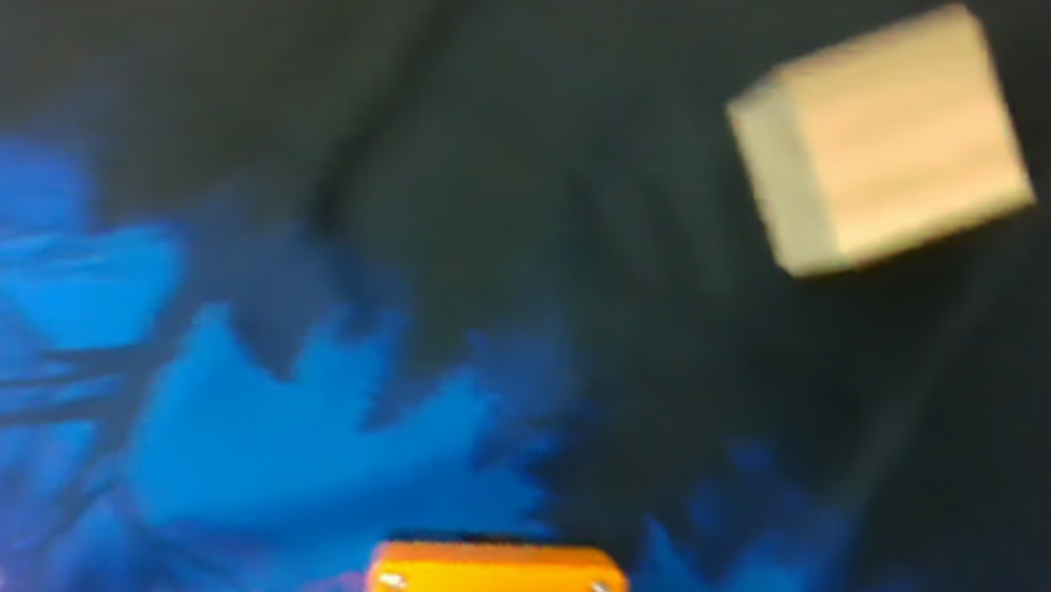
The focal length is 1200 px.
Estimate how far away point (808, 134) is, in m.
0.35
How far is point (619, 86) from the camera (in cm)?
40.2
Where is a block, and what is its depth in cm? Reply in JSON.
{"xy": [877, 131], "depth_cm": 35.5}
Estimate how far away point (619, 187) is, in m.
0.40
